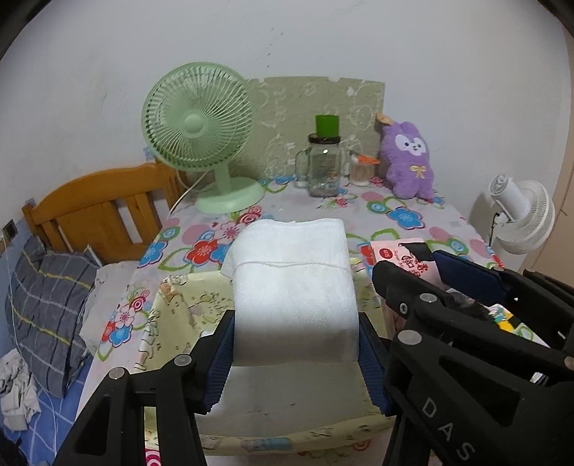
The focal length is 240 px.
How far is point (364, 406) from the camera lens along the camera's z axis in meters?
0.17

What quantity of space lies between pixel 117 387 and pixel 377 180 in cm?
68.1

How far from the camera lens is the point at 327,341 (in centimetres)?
9.6

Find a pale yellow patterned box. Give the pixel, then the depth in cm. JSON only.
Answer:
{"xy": [176, 305], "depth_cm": 20.7}

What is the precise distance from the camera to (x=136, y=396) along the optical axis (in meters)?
0.06

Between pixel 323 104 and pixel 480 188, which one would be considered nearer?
pixel 323 104

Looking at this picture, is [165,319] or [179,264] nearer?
[165,319]

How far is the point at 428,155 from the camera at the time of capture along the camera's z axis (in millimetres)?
516

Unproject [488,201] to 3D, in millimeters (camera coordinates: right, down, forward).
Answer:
(797, -148, 685)

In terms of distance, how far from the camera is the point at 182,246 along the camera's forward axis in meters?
0.42

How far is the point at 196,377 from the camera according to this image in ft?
0.21

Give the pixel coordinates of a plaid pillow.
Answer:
(49, 293)

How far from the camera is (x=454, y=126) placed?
21.46 inches

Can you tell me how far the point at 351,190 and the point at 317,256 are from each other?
18.96 inches

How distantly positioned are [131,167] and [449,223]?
0.87 meters

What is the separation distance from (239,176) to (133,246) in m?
0.48

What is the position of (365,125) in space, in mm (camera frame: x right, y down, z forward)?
(210, -297, 572)

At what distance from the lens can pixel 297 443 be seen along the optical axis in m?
0.09

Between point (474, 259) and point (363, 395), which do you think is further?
point (474, 259)

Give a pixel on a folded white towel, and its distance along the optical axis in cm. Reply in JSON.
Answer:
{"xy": [291, 285], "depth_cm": 11.2}
